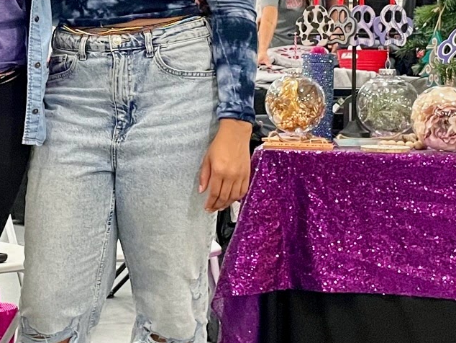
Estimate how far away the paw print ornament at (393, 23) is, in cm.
210.7
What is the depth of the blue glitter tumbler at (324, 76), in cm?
215.6
